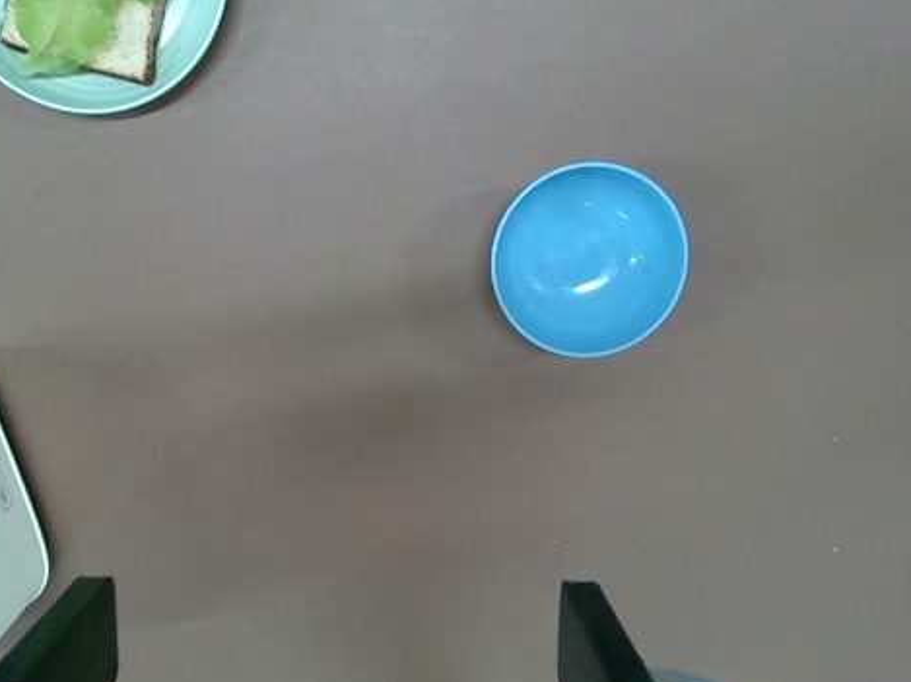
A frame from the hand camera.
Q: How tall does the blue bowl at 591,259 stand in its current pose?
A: 4.3 centimeters
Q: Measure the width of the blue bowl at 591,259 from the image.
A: 13.2 centimeters
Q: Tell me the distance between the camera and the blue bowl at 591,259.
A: 55.0 centimeters
